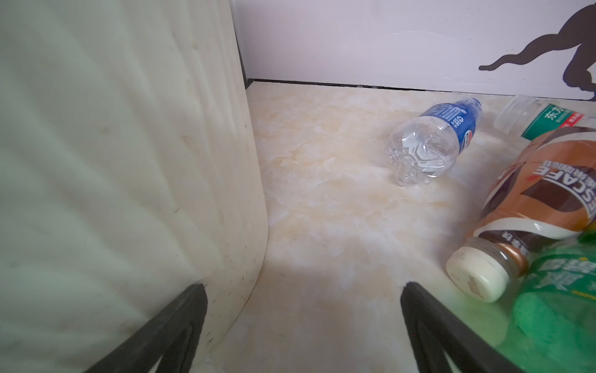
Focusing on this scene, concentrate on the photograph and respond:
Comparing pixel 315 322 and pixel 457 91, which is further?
pixel 457 91

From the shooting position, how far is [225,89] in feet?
0.30

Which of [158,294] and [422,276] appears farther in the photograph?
[422,276]

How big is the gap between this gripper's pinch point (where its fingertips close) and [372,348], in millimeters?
83

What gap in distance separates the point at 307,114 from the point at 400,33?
0.687 ft

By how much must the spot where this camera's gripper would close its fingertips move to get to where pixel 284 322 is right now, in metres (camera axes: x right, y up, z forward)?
(-0.011, -0.046, 0.054)

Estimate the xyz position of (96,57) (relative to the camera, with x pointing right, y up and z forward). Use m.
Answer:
(-0.049, 0.027, 0.049)

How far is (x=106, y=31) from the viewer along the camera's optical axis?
0.164 feet

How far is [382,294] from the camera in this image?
157 mm

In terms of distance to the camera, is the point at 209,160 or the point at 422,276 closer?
the point at 209,160

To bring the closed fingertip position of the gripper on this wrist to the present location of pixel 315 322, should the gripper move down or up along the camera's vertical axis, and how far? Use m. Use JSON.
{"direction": "down", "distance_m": 0.045}

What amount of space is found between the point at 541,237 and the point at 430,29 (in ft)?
1.10

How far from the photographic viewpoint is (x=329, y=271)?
0.557 ft

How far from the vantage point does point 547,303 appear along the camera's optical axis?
4.45 inches

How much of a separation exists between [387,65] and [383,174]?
0.25m

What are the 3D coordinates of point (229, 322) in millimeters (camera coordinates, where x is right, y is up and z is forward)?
(-50, -94, 145)

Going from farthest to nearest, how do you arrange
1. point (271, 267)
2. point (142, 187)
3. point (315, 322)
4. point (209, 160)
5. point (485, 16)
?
point (485, 16) > point (271, 267) > point (315, 322) > point (209, 160) > point (142, 187)

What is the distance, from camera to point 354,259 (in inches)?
6.90

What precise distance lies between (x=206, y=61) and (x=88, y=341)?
0.10m

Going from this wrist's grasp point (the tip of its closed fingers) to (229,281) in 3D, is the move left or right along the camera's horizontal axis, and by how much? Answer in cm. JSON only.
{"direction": "left", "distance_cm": 4.4}

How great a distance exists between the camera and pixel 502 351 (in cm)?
13.2

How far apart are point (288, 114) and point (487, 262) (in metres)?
0.29

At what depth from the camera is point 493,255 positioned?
14.0 centimetres

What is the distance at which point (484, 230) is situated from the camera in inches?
6.00

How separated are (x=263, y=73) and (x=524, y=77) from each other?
0.47m

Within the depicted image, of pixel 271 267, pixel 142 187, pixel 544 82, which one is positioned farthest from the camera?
pixel 544 82

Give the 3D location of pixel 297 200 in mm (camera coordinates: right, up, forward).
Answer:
(-4, -22, 221)
